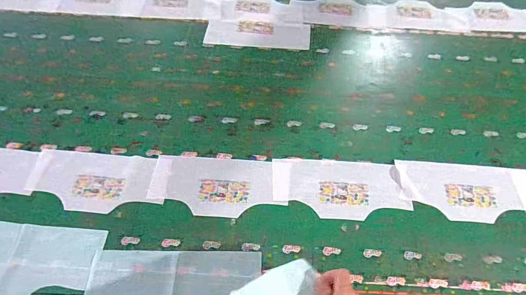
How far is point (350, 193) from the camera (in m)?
0.714
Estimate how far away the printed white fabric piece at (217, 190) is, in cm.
71.4
